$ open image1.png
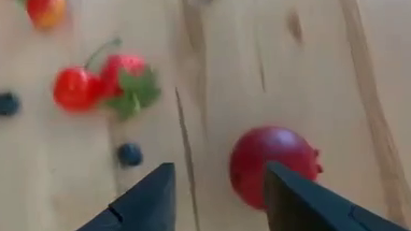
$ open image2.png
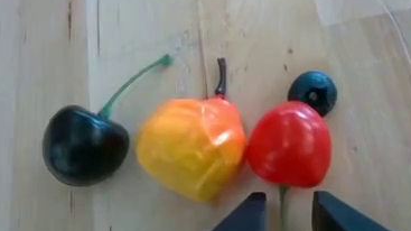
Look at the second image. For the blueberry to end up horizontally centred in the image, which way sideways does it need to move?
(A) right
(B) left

B

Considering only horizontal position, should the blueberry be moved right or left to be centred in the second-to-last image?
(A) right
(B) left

A

